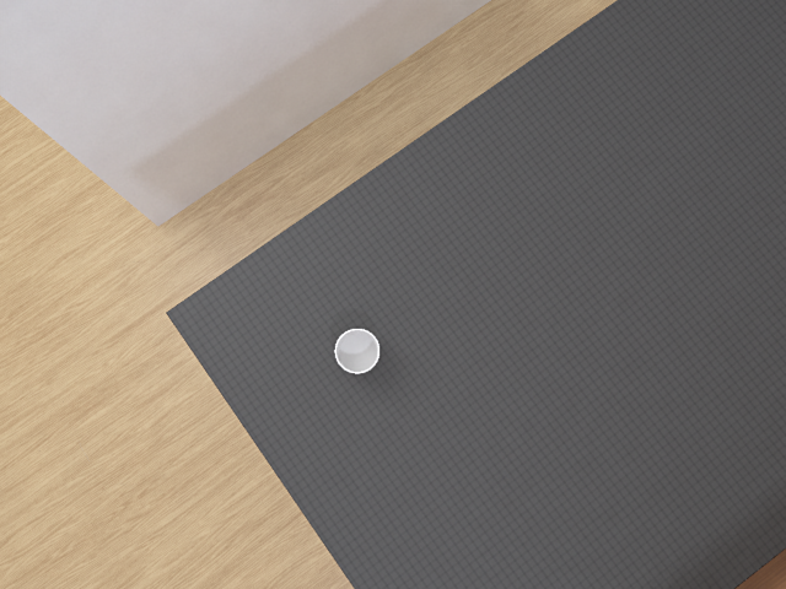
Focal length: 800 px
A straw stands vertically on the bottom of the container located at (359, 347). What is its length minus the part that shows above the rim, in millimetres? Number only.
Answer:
30
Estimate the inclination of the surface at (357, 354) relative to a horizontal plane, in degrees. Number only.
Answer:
0
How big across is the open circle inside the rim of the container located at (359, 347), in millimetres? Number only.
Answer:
49
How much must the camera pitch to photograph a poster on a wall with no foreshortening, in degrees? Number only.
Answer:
81
